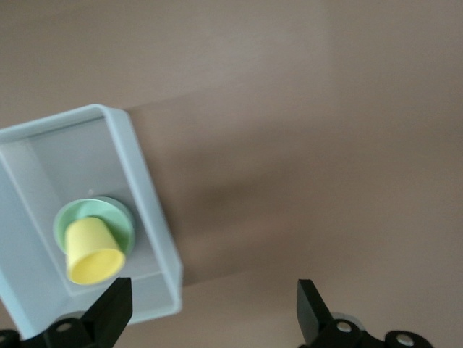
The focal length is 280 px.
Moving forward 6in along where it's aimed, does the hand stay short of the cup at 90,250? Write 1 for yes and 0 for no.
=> 1
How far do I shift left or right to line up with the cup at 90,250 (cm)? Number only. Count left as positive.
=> 19.2
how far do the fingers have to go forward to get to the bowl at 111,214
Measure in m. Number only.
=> 0.306
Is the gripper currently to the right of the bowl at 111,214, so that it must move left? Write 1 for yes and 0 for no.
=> 1
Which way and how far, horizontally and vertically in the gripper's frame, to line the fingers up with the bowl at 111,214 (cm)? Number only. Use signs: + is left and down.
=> [19.8, 2.8]
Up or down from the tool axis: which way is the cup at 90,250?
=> down
